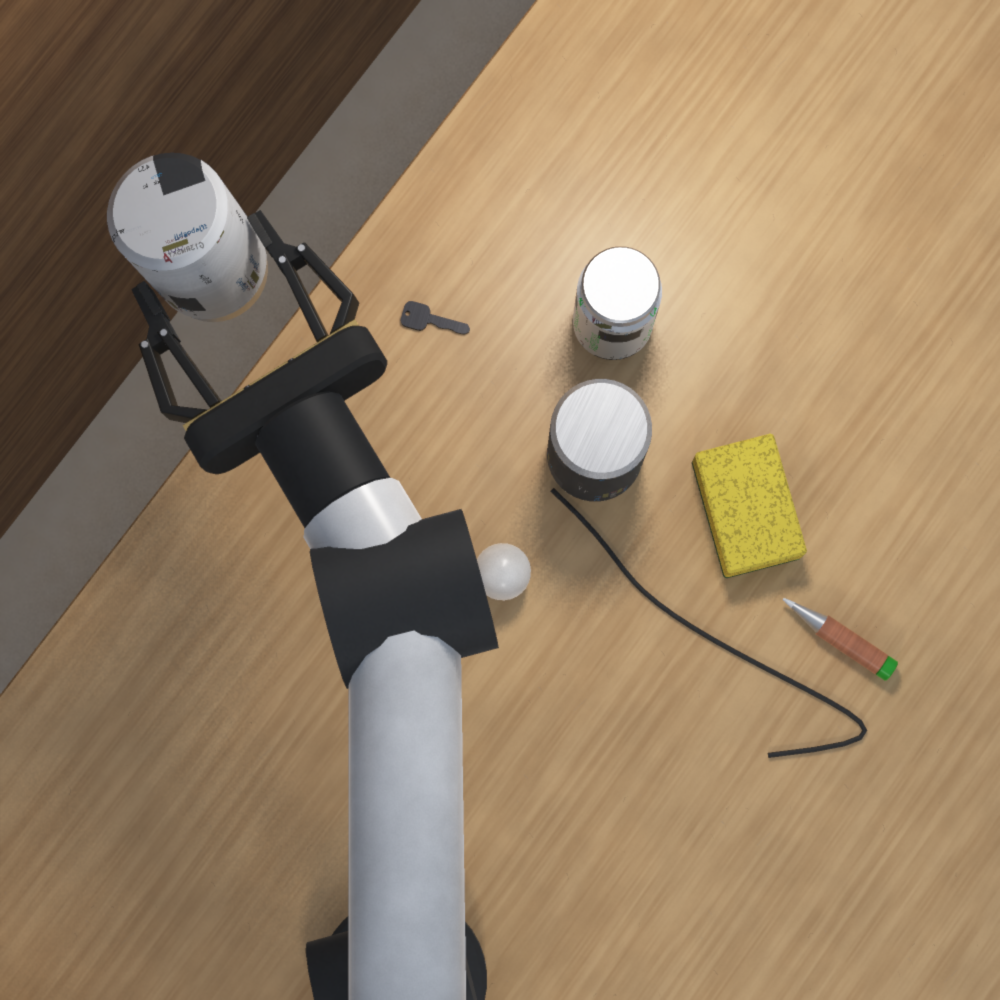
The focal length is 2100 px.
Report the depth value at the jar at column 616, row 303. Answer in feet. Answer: It's 5.0 feet away.
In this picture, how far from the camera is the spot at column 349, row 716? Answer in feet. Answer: Maybe 4.4 feet.
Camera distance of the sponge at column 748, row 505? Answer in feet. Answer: That's 5.2 feet.
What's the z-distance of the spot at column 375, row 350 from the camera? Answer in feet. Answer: The depth is 4.5 feet.
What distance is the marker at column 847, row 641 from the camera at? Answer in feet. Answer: Maybe 5.2 feet.
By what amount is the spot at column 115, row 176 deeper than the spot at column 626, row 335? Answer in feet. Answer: That's about 1.0 feet.
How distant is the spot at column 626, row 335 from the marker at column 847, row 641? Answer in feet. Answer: Looks like 0.9 feet.
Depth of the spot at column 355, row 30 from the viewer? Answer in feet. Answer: I'd say 7.3 feet.
